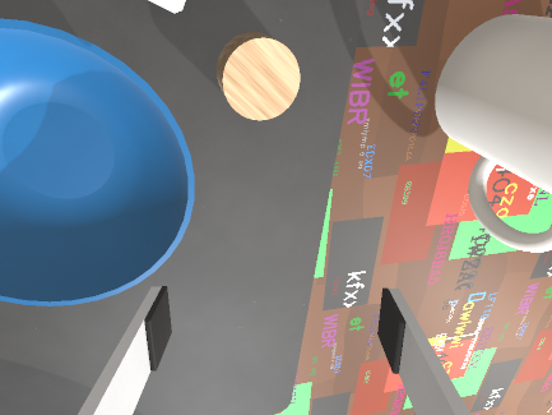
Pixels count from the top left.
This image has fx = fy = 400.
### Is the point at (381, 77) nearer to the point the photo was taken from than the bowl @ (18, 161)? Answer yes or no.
no

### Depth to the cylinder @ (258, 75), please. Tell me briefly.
Somewhere near 7.6 in.

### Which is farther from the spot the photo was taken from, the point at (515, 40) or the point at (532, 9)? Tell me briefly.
The point at (532, 9) is further.

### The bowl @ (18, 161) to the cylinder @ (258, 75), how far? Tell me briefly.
Approximately 5.1 in.

